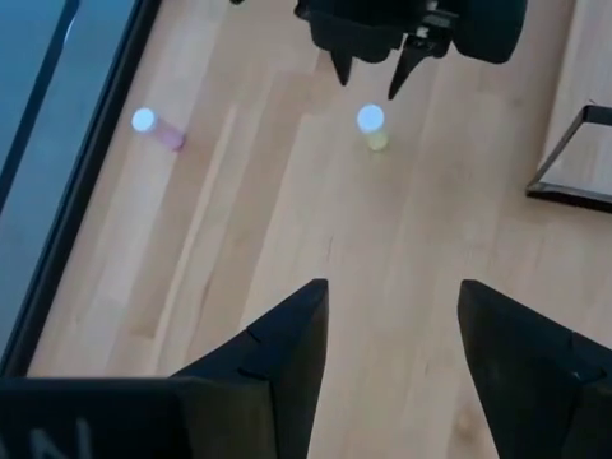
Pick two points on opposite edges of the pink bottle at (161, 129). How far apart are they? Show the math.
Physical size ≈ 6.5 cm
Edges: (132, 114), (184, 141)
Size in pixels = √((184 - 132)² + (141 - 114)²) = 59 px
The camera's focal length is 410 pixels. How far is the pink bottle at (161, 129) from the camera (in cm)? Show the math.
Depth = focal length × physical size / size in pixels = 410 × 6.5 / 59 = 45.2 cm
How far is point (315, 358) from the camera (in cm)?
9.6
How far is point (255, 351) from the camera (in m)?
0.069
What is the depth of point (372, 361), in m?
0.410
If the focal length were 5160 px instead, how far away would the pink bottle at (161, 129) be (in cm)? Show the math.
Depth = focal length × physical size / size in pixels = 5160 × 6.5 / 59 = 568.5 cm
